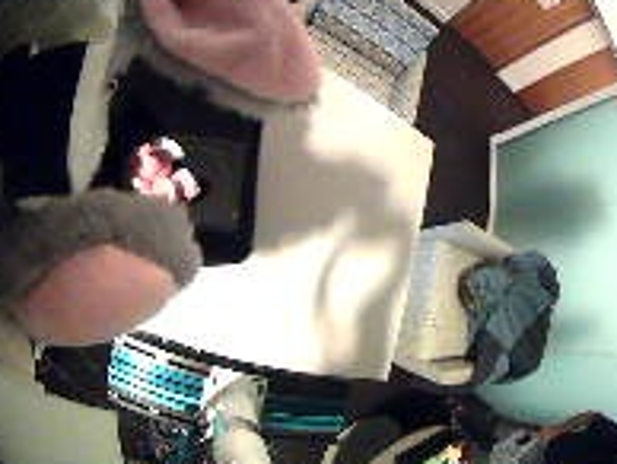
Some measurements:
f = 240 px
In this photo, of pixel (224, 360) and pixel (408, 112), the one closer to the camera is pixel (224, 360).
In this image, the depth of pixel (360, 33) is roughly 1.053 metres.
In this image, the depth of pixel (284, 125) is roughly 0.585 metres.
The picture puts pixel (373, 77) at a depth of 1.146 metres.
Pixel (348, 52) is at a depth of 1.116 metres.
